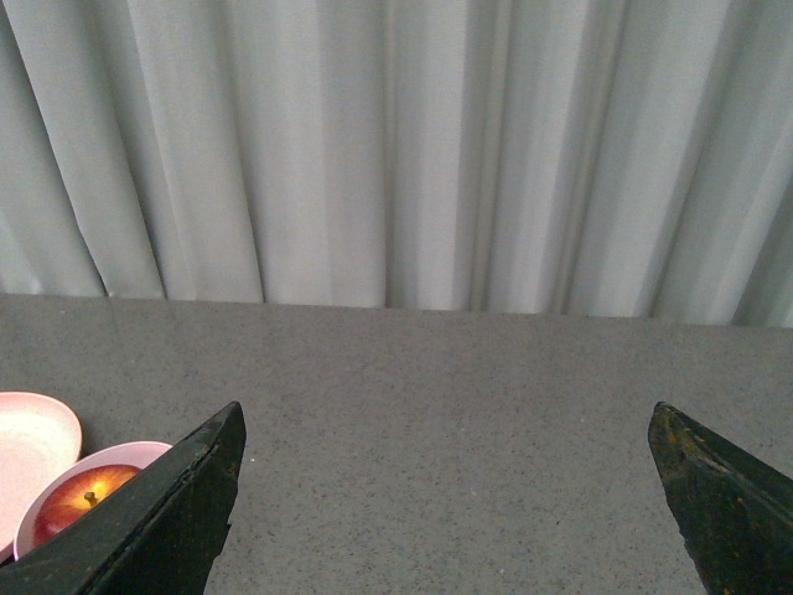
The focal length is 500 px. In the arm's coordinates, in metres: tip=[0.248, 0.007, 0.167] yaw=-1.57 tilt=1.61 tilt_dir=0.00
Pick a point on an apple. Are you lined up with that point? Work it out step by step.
Apple: pixel (83, 490)
Spot straight below the gripper: below the image
Gap right in the image ≈ -0.245 m
Gap up in the image ≈ 0.178 m
Image right, in the arm's axes = (cos(yaw), sin(yaw)) = (cos(-1.57), sin(-1.57)) = (0.001, -1.000)
Image up, in the arm's axes = (-sin(yaw), cos(yaw)) = (1.000, 0.001)
Move = gap right × image right + gap up × image up = -0.245 × (0.001, -1.000) + 0.178 × (1.000, 0.001) = (0.178, 0.245) m
Goal = tip + move = (0.248, 0.007) + (0.178, 0.245) = (0.426, 0.252) m
Length of the move = √(0.178² + 0.245²) = 0.303 m
Lined up (within 0.02 m)? 0.303 ≥ 0.02, so no
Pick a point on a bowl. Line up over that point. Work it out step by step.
Bowl: pixel (139, 455)
Spot straight below the gripper: below the image
Gap right in the image ≈ -0.228 m
Gap up in the image ≈ 0.225 m
Image right, in the arm's axes = (cos(yaw), sin(yaw)) = (cos(-1.57), sin(-1.57)) = (0.001, -1.000)
Image up, in the arm's axes = (-sin(yaw), cos(yaw)) = (1.000, 0.001)
Move = gap right × image right + gap up × image up = -0.228 × (0.001, -1.000) + 0.225 × (1.000, 0.001) = (0.225, 0.228) m
Goal = tip + move = (0.248, 0.007) + (0.225, 0.228) = (0.473, 0.235) m
Length of the move = √(0.225² + 0.228²) = 0.320 m
Lined up before the move (within 0.02 m)? 0.320 ≥ 0.02, so no
